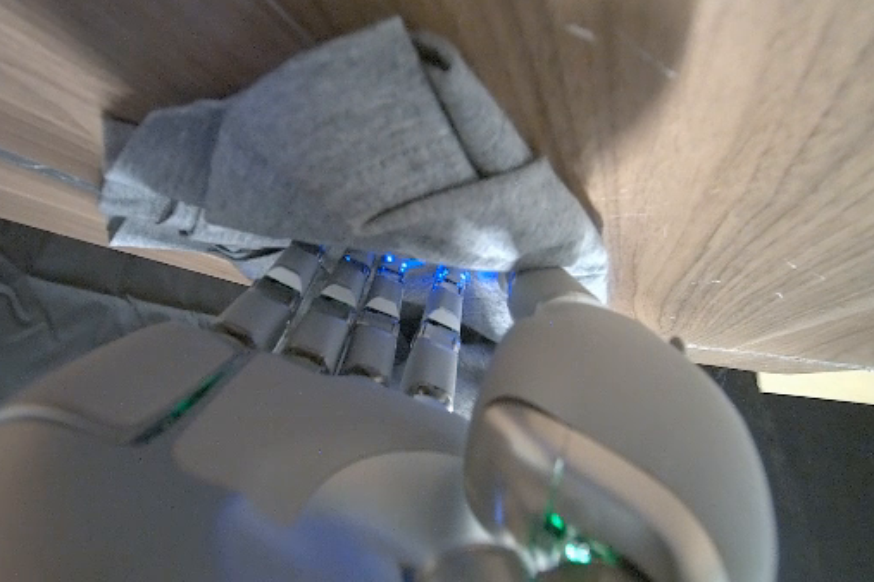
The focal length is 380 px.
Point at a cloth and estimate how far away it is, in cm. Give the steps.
Position in the image: (361, 154)
Endpoints: (353, 246), (367, 28)
Size in the image = √((367 - 353)² + (246 - 28)²) = 218 px
True size ≈ 4.7 cm
Depth = focal length × true size / size in the image = 380 × 4.7 / 218 = 8.2 cm
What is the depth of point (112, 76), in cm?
9.8
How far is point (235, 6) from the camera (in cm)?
7.0
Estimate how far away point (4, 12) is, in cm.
8.2
